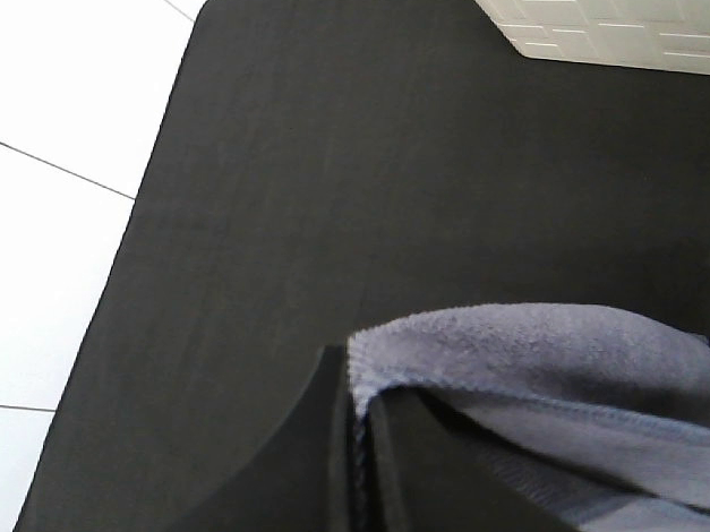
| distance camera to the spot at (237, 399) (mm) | 738 |
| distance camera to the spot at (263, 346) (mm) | 736 |
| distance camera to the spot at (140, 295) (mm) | 939 |
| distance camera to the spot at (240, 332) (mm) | 768 |
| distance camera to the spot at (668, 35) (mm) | 456 |
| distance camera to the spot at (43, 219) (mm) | 932 |
